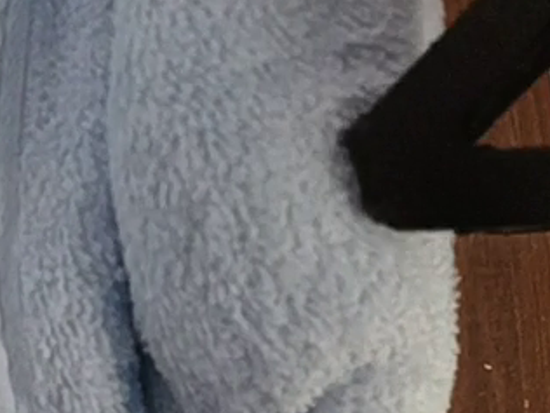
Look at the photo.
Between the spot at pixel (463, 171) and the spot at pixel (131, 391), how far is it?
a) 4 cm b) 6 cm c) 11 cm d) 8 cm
b
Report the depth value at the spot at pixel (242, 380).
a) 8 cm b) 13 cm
a
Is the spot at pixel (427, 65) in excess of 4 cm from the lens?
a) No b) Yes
b
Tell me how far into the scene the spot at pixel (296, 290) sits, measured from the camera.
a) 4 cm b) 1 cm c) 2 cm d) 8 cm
d
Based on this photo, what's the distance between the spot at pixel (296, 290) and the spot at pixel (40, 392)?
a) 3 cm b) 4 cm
b
